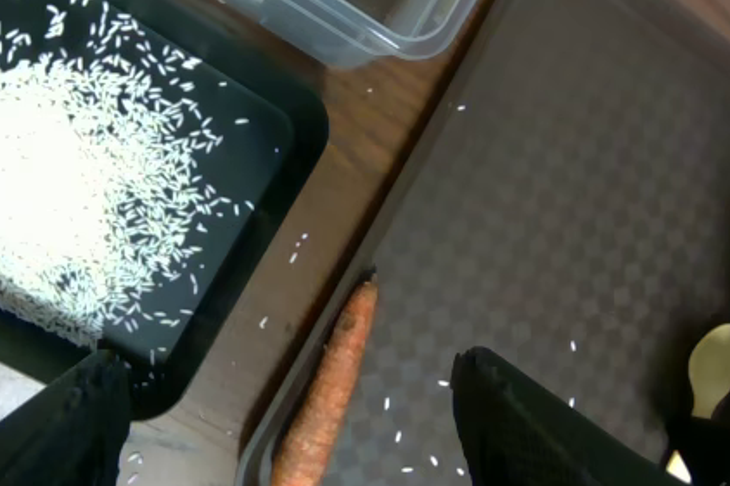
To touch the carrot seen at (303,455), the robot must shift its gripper 1.0 centimeters right, 18.8 centimeters down and 13.1 centimeters forward.
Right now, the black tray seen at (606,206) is 33.7 centimeters from the gripper tips.
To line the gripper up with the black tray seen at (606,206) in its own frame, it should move 20.7 centimeters right and 10.2 centimeters down.
